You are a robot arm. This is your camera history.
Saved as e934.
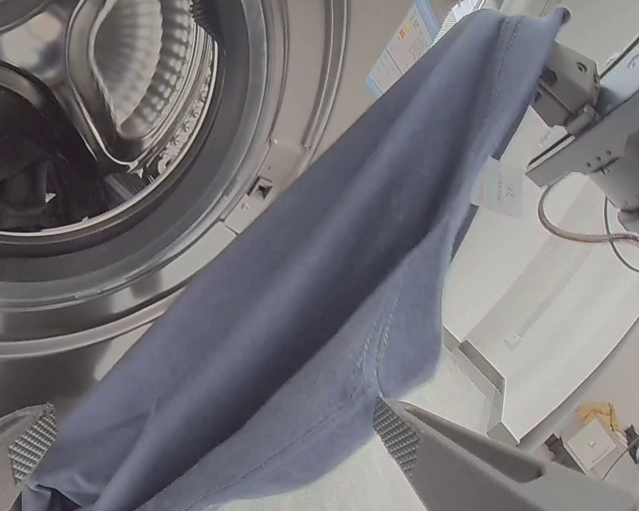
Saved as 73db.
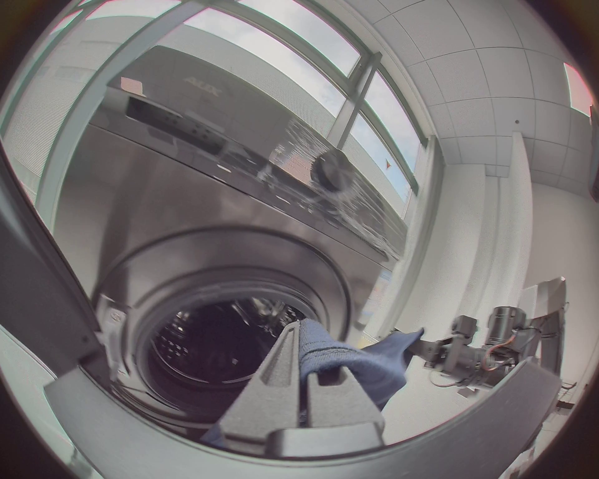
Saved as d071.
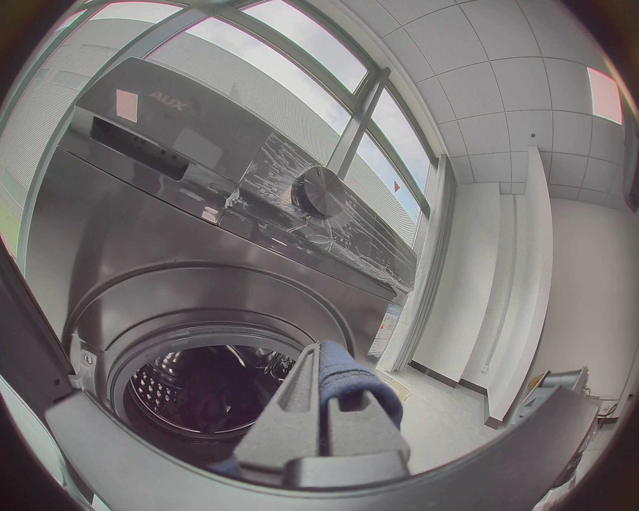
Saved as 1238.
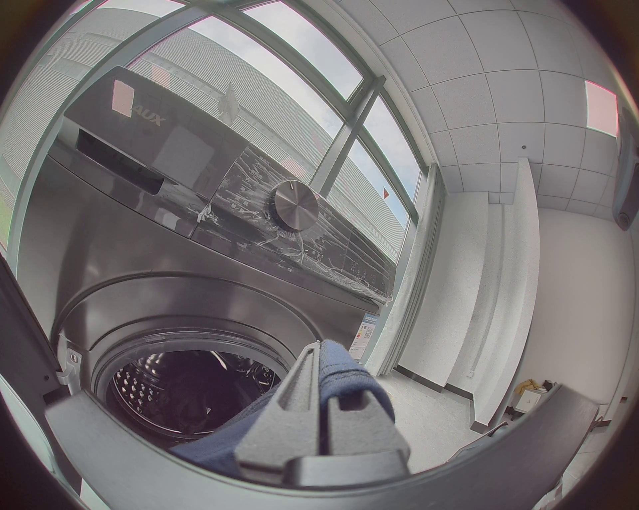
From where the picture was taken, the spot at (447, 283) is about 77.6 in away.
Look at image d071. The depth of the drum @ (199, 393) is 10.8 in.
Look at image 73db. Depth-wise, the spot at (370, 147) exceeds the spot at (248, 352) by 37.4 in.
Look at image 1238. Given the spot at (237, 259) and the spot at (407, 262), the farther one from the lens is the spot at (407, 262).
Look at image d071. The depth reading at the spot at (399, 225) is 67.7 in.
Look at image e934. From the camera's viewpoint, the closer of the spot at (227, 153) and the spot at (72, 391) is the spot at (227, 153).
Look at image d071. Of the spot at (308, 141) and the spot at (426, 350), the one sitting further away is the spot at (426, 350).
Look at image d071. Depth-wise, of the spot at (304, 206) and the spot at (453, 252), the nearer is the spot at (304, 206).
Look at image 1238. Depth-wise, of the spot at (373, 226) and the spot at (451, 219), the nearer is the spot at (373, 226).
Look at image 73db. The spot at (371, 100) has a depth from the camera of 46.2 in.
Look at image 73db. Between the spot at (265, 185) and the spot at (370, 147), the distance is 61.5 in.
